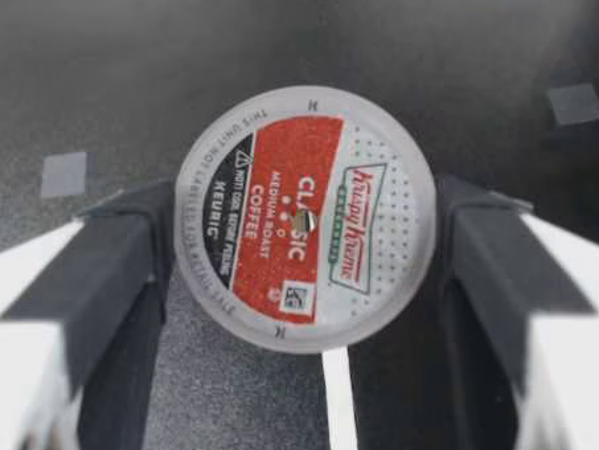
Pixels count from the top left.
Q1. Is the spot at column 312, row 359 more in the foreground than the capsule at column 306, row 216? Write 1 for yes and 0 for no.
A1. 0

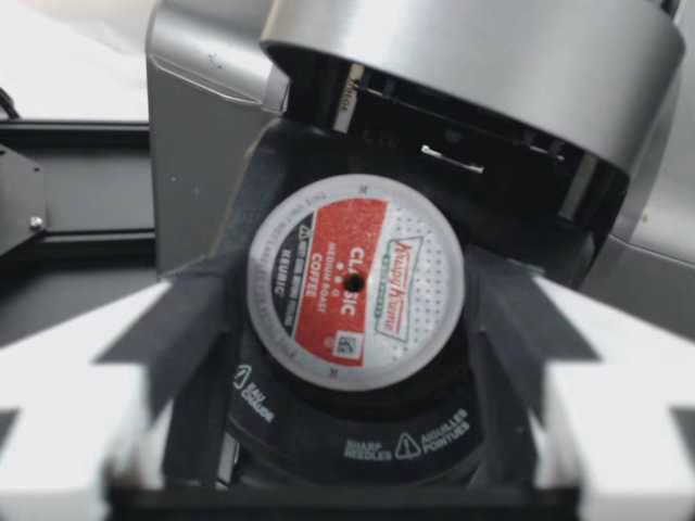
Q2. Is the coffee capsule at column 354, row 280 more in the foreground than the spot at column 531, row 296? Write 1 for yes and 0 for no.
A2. 0

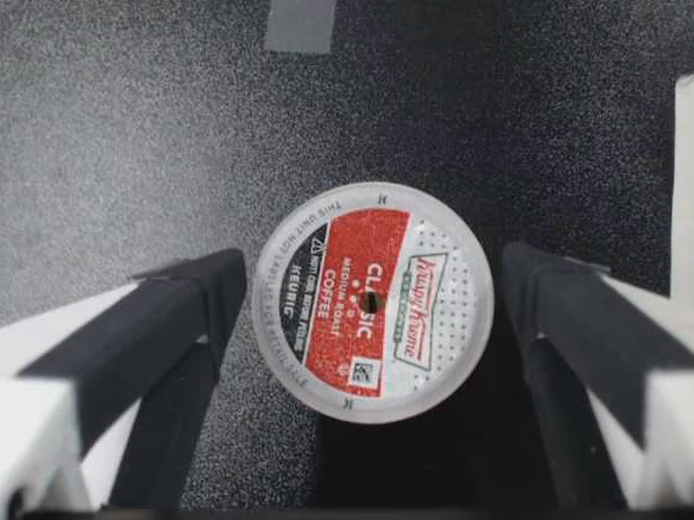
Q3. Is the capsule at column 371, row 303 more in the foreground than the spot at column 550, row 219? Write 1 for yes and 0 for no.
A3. 1

